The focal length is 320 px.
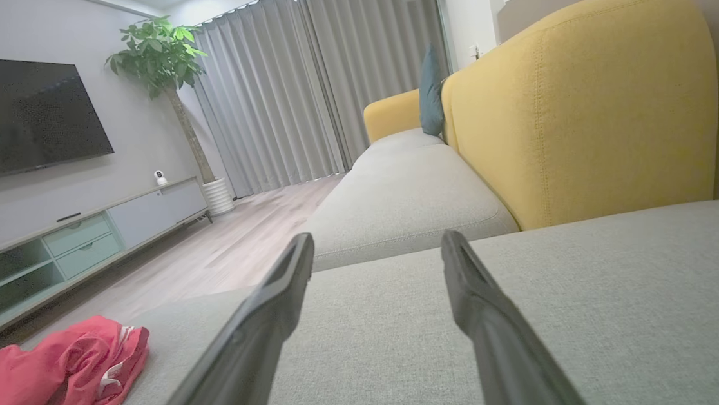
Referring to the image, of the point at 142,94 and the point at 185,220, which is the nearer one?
the point at 185,220

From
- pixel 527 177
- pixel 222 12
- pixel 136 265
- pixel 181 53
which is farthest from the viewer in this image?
pixel 222 12

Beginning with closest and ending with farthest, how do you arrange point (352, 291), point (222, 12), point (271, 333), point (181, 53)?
point (271, 333) → point (352, 291) → point (181, 53) → point (222, 12)

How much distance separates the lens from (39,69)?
2266mm

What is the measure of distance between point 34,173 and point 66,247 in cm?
68.1

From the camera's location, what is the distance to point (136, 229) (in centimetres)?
239.5

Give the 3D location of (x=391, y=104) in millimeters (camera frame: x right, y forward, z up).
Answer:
(280, 2823, 863)

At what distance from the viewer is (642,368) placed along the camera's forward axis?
20.1cm

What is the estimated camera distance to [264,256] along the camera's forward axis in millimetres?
1825

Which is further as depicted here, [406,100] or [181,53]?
[181,53]

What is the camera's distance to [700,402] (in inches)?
6.67

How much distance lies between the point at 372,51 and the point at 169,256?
284.4 cm

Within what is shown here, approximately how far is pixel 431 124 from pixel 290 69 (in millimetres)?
2472

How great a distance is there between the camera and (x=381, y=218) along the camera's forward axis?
0.74 meters

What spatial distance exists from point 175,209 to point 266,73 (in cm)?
192.3

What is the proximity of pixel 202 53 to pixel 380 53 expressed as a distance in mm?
1870

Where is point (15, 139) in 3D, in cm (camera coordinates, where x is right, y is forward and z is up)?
(-220.3, 203.0, 40.3)

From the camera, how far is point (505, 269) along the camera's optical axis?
35.9 centimetres

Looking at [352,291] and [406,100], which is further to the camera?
[406,100]

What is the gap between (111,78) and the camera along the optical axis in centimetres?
292.8

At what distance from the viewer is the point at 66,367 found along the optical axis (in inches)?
13.03

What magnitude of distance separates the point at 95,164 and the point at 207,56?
192.8 centimetres

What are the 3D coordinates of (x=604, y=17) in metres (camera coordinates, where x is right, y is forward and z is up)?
(0.374, 0.467, 0.284)
